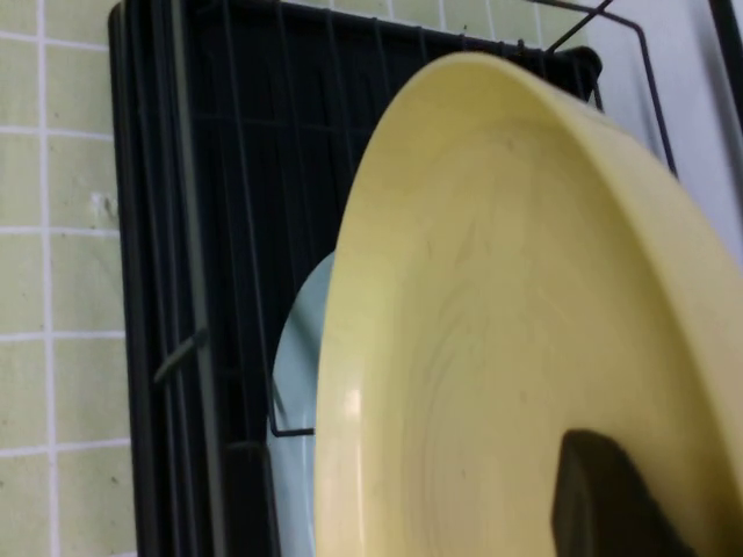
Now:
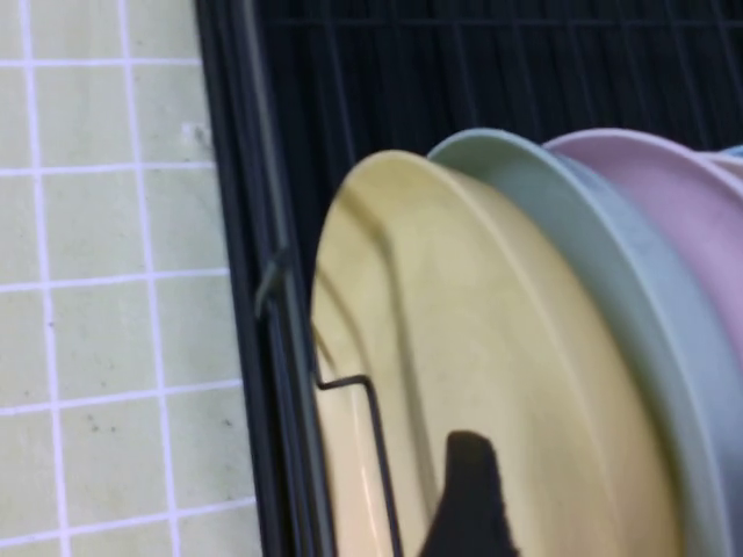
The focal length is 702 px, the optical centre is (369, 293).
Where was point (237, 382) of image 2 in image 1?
[126, 441]
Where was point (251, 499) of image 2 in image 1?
[133, 554]
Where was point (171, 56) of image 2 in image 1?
[87, 130]
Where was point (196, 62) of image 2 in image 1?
[110, 138]
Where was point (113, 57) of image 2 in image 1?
[29, 126]
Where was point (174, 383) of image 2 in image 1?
[65, 440]
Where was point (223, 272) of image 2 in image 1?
[120, 335]
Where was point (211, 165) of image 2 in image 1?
[116, 234]
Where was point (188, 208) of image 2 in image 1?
[92, 273]
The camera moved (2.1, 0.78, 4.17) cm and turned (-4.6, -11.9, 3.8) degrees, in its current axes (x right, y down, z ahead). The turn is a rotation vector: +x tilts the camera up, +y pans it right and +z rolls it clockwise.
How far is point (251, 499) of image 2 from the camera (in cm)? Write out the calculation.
Same point in image 1: (133, 554)
Lens distortion: small
With the camera's turn undone = (133, 554) rotated by (4.6, 11.9, -3.8) degrees = (305, 491)
Disparity in x = 305 - 251 = 54 px
Pixels from centre = 305 - 369 = -64 px
Depth = (focal length · move right - pixels from centre · move ahead) / disparity = (702 · 2.1 - (-64) · 4.17) / 54 = (1474.2 - (-266.88)) / 54 = 1741.08 / 54 = 32.2 cm
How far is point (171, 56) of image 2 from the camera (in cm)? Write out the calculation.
Same point in image 1: (87, 130)
Lens distortion: small
With the camera's turn undone = (87, 130) rotated by (4.6, 11.9, -3.8) degrees = (230, 95)
Disparity in x = 230 - 171 = 59 px
Pixels from centre = 230 - 369 = -139 px
Depth = (focal length · move right - pixels from centre · move ahead) / disparity = (702 · 2.1 - (-139) · 4.17) / 59 = (1474.2 - (-579.63)) / 59 = 2053.83 / 59 = 34.8 cm
